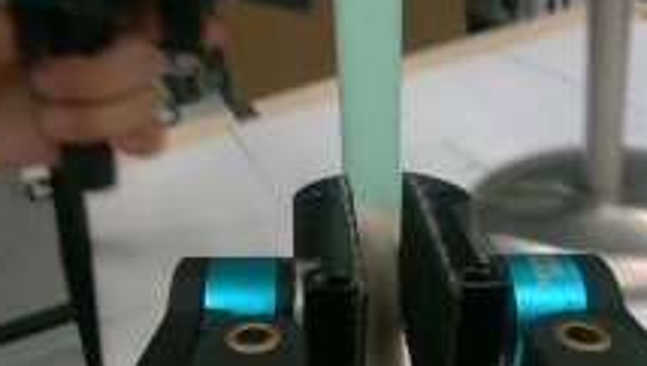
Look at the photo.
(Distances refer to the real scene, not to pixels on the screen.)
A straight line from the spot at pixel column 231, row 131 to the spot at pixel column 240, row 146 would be 4 centimetres long.
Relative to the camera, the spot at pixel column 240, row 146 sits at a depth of 52 centimetres.
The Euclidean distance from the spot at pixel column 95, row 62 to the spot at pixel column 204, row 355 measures 24 centimetres.
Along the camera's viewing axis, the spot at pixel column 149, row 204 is 46 centimetres out.
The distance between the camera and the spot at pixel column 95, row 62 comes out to 28 centimetres.
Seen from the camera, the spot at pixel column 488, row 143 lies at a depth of 45 centimetres.
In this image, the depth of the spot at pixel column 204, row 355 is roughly 6 centimetres.
